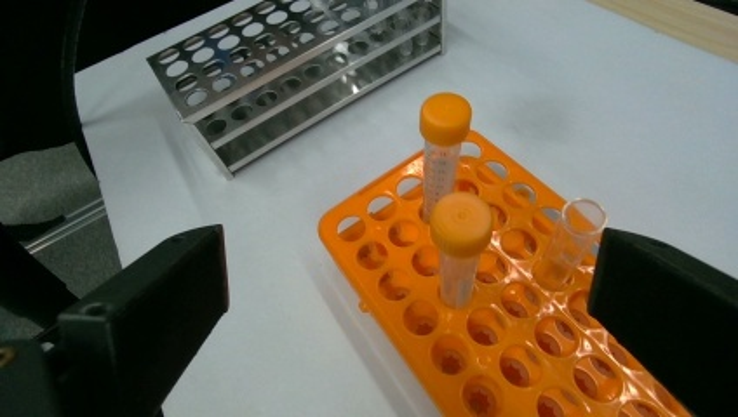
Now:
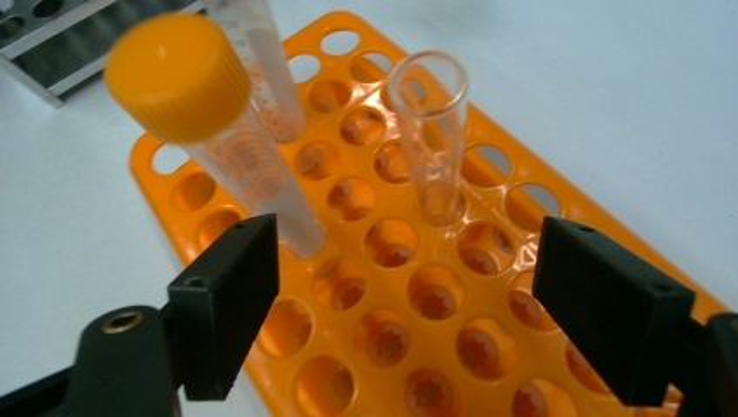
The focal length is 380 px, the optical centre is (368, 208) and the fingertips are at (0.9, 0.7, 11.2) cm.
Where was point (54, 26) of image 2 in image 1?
[246, 127]
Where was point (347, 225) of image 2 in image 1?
[486, 286]
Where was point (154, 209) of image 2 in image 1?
[341, 264]
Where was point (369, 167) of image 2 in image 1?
[497, 246]
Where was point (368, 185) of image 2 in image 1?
[495, 258]
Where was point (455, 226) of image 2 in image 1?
[564, 293]
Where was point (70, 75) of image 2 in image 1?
[243, 158]
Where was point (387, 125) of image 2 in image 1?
[507, 218]
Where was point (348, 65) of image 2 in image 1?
[475, 169]
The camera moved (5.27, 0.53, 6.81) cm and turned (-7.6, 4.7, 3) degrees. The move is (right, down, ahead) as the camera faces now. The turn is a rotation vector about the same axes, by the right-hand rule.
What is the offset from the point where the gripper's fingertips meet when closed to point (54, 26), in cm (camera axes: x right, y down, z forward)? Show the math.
Same point in image 1: (246, 127)
Lens distortion: small
Corrected for the turn = (246, 127) rotated by (7.6, -4.7, -3) degrees = (199, 77)
Parallax in x = 199 - 54 = 145 px
Pixels from centre = 199 - 368 = -169 px
Depth = (focal length * move right - pixels from centre * move ahead) / parallax = (380 * 5.27 - (-169) * 6.81) / 145 = (2002.6 - (-1150.89)) / 145 = 3153.49 / 145 = 21.7 cm
Right of the camera ~ -18.1 cm
Down from the camera ~ -10.5 cm
Offset = (right, down, depth) - fingertips = (-18.1, -10.5, 21.7) - (0.9, 0.7, 11.2) = (-19.0, -11.2, 10.5) cm
Between the fingers? no
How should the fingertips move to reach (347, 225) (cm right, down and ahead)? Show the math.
Same point in image 1: (486, 286)
Lens distortion: small
Corrected for the turn = (486, 286) rotated by (7.6, -4.7, -3) degrees = (453, 228)
Parallax in x = 453 - 347 = 106 px
Pixels from centre = 453 - 368 = 85 px
Depth = (focal length * move right - pixels from centre * move ahead) / parallax = (380 * 5.27 - 85 * 6.81) / 106 = (2002.6 - 578.85) / 106 = 1423.75 / 106 = 13.4 cm
Right of the camera = (x - centre x) * depth / focal length = (347 - 368) * 13.4 / 380 = -0.7 cm
Down from the camera = (y - centre y) * depth / focal length = (225 - 208) * 13.4 / 380 = 0.6 cm
Offset = (right, down, depth) - fingertips = (-0.7, 0.6, 13.4) - (0.9, 0.7, 11.2) = (-1.6, -0.1, 2.2) cm
Between the fingers? no
